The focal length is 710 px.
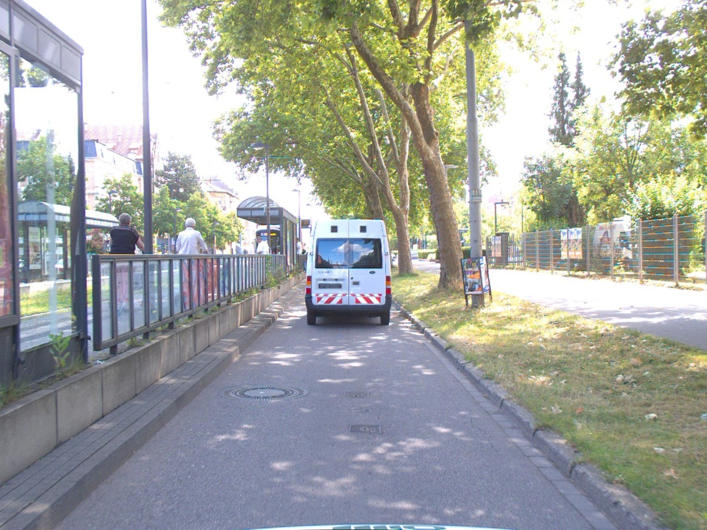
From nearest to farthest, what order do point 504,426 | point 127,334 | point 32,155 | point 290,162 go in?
1. point 504,426
2. point 127,334
3. point 290,162
4. point 32,155

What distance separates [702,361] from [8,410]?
289 inches

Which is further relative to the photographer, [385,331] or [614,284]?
[614,284]

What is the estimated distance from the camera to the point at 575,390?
24.8 ft

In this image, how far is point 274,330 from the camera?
14.9m

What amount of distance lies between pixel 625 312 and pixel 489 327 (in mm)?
2837

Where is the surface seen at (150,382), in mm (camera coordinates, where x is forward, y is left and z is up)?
(7636, 2176, -1200)

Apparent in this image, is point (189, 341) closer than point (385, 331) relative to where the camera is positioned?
Yes

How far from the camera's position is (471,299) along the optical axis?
19.4 metres

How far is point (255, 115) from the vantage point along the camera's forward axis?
41890mm

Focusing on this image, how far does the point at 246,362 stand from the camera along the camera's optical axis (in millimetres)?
10420

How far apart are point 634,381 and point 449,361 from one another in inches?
125

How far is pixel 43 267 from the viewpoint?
102ft

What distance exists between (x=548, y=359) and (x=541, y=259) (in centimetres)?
3280

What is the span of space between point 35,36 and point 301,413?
3.94 m

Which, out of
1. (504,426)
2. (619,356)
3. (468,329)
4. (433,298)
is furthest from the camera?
(433,298)

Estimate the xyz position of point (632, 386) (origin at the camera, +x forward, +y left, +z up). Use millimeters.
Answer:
(7578, -2954, -1224)

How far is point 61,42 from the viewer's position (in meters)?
5.93

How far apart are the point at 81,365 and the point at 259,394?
244 cm

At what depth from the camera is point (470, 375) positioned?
9376mm

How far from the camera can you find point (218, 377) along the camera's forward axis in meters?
9.01

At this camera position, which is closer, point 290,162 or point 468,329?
point 468,329

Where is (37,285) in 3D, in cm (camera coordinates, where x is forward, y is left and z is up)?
(2545, 1128, -70)
